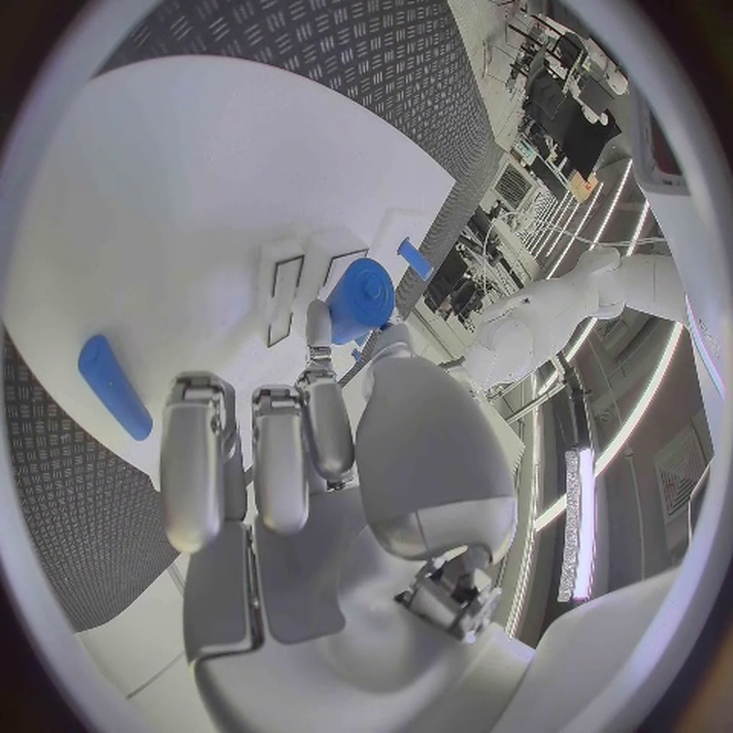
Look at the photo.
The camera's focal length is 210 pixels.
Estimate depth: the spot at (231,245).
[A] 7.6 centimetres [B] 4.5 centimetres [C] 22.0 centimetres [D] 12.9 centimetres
A
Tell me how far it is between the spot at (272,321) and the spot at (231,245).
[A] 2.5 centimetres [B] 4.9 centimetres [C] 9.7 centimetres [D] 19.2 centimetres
B
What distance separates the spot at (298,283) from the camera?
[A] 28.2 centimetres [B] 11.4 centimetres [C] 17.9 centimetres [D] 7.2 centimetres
B
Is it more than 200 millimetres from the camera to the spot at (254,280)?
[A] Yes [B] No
B
